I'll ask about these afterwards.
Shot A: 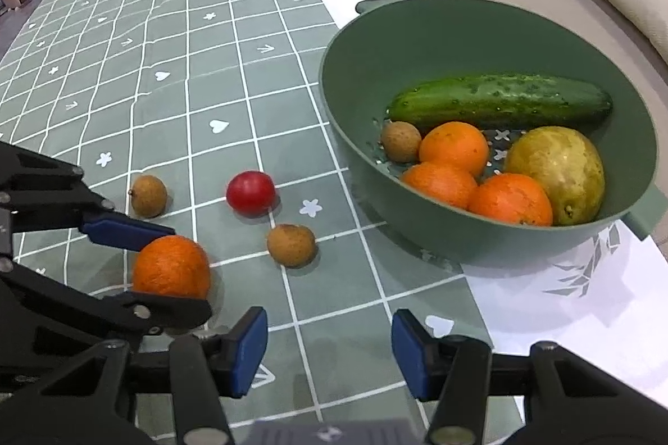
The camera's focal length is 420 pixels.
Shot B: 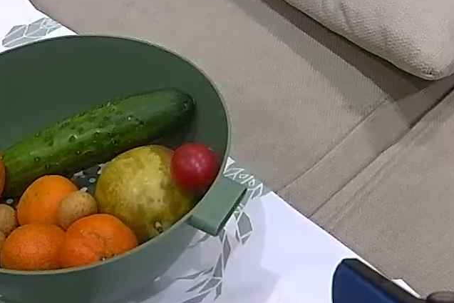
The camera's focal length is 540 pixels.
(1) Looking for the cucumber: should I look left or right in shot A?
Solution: right
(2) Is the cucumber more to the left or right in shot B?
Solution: left
